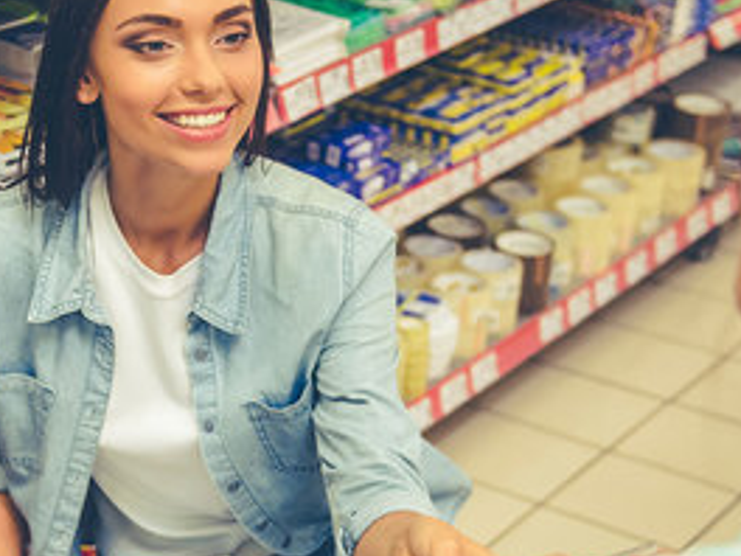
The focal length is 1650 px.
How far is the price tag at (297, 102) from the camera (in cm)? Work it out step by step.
Edges: (297, 81), (304, 118)
True size ≈ 6.6 cm
Size in pixels = √((304 - 297)² + (118 - 81)²) = 38 px
Depth = focal length × true size / size in pixels = 1650 × 6.6 / 38 = 286.6 cm
